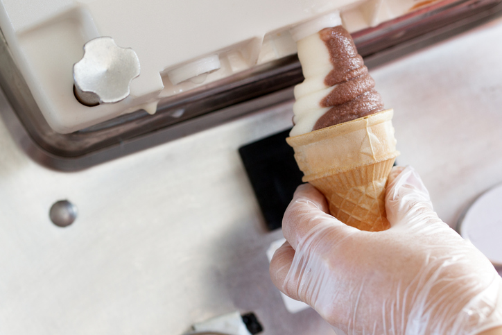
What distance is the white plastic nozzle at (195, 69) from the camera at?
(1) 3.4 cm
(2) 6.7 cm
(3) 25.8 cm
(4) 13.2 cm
3
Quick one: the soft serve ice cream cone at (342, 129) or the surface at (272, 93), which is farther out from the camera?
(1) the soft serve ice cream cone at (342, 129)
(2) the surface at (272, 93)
2
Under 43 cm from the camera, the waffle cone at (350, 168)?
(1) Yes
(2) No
1
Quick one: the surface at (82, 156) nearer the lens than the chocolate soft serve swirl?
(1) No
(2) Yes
1
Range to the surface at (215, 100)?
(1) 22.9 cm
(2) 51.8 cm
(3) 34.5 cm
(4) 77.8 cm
3
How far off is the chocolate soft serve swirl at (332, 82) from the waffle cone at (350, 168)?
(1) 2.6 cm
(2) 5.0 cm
2
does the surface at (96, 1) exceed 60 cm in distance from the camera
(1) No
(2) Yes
1
